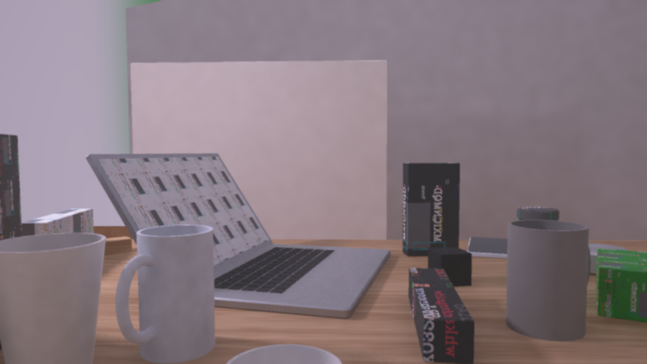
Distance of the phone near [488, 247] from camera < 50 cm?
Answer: No.
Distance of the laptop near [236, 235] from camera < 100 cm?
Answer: Yes.
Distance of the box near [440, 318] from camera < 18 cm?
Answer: No.
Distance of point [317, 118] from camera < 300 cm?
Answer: Yes.
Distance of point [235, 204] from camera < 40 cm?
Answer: No.
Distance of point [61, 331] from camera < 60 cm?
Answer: Yes.
